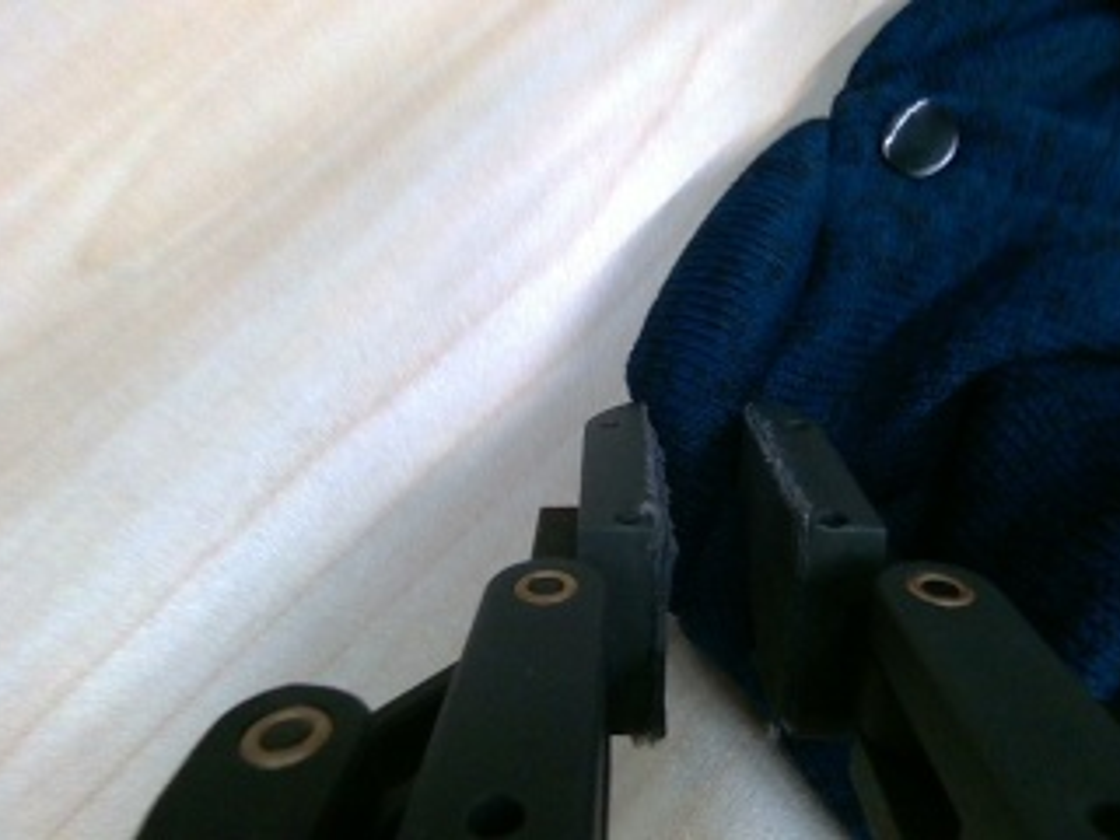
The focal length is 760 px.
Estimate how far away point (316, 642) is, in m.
0.12
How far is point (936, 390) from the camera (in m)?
0.10
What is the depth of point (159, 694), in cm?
11.3
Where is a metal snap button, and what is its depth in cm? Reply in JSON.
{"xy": [918, 134], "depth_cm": 11.9}
